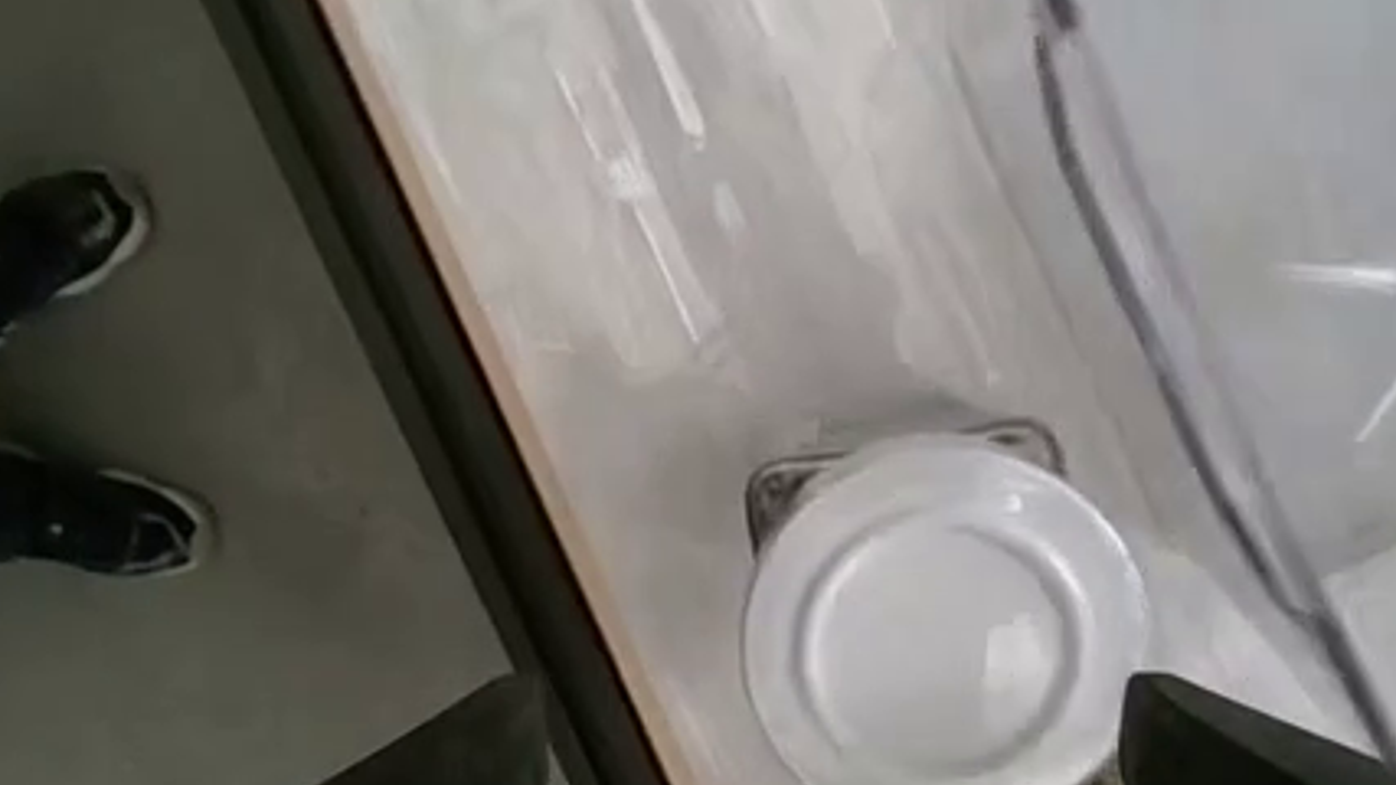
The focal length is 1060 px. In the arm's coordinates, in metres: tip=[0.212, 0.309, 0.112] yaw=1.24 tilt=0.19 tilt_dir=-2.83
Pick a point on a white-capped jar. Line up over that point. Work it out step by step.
White-capped jar: at (946, 629)
Going straight down, the gripper lands at: (847, 628)
Offset right in the image ~ 0.014 m
Offset up in the image ~ 0.000 m
Image right, in the arm's axes = (cos(yaw), sin(yaw)) = (cos(1.24), sin(1.24)) = (0.325, 0.946)
Image up, in the arm's axes = (-sin(yaw), cos(yaw)) = (-0.946, 0.325)
Move = offset right * image right + offset up * image up = 0.014 * (0.325, 0.946) + 0.000 * (-0.946, 0.325) = (0.005, 0.013) m
Goal = tip + move = (0.212, 0.309) + (0.005, 0.013) = (0.217, 0.322) m
Length of the move = sqrt(0.005**2 + 0.013**2) = 0.014 m
Lined up to begin with (within 0.02 m)? 0.014 < 0.02, so yes
